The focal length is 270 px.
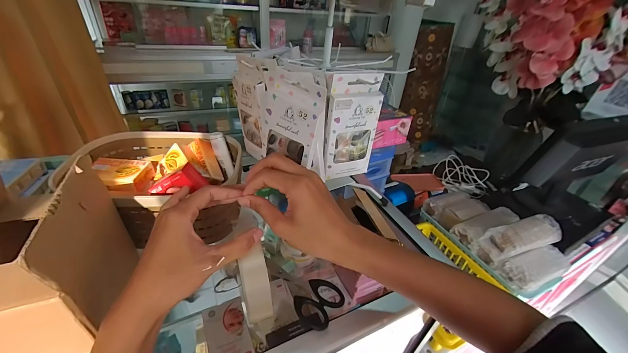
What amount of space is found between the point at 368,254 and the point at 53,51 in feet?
4.00

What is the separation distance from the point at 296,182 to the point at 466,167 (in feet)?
3.05

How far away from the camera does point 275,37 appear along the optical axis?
1729mm

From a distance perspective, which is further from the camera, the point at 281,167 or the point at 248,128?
the point at 248,128

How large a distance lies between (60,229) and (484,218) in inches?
29.38

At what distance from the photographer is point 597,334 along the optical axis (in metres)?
1.33

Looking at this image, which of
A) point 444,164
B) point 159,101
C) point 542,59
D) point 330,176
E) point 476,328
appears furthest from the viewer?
point 159,101

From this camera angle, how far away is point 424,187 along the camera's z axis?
2.882 feet

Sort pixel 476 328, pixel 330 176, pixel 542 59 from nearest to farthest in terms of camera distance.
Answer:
pixel 476 328, pixel 330 176, pixel 542 59

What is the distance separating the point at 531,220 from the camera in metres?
0.57

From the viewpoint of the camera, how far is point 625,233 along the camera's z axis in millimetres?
800

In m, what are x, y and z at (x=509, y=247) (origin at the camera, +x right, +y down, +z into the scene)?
(0.387, 0.141, 0.533)

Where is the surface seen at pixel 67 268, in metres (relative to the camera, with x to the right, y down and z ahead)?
(-0.184, 0.068, 0.200)

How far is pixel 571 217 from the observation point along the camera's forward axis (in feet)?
2.56

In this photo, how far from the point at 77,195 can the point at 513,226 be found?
0.69 meters

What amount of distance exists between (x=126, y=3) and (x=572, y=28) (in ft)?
6.29

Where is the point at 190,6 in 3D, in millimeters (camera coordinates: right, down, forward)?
(-735, -1009, 1597)

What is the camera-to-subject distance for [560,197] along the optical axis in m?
0.77

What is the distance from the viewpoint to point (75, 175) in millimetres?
240

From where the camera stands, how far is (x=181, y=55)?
1478mm

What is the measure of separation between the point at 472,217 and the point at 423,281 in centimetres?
46.2

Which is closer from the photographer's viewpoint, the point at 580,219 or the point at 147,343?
the point at 147,343
